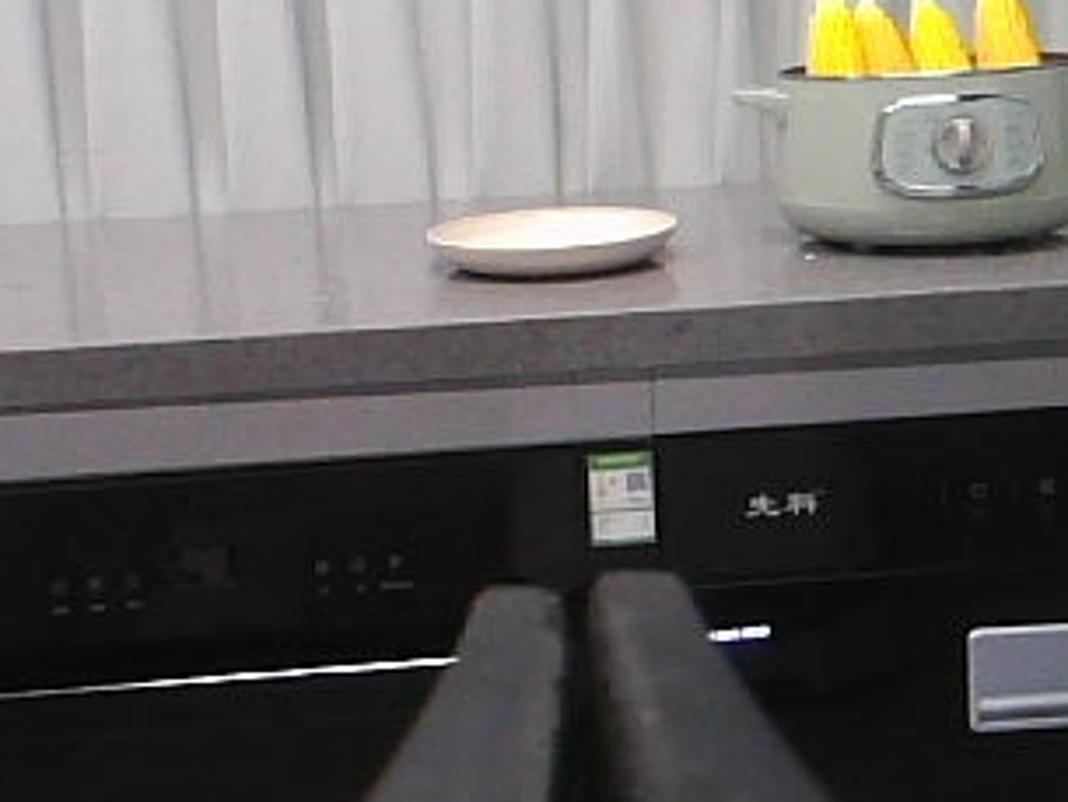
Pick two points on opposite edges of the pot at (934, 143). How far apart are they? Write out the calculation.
True span ≈ 12.1 cm
Edge pixels: (930, 76), (941, 244)
Apparent span = √((941 − 930)² + (244 − 76)²) = 168 px
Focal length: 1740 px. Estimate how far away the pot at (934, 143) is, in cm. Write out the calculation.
Depth = focal length × true span ÷ apparent span = 1740 × 12.1 ÷ 168 = 125.3 cm
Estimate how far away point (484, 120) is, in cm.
174.7
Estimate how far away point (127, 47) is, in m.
1.735
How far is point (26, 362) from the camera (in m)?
1.134
